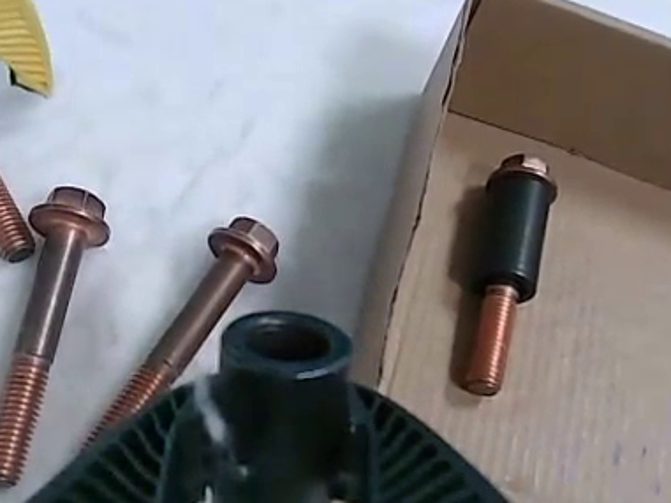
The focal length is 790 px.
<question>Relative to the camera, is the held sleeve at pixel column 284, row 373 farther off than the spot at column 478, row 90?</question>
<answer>no</answer>
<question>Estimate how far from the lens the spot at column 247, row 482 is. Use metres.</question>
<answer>0.120 metres</answer>
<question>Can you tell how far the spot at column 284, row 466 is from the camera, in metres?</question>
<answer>0.118 metres</answer>
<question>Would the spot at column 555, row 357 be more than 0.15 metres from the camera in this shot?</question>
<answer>yes</answer>
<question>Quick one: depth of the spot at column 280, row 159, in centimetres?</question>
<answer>26.5 centimetres</answer>
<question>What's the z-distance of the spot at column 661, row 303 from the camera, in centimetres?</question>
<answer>27.5 centimetres</answer>
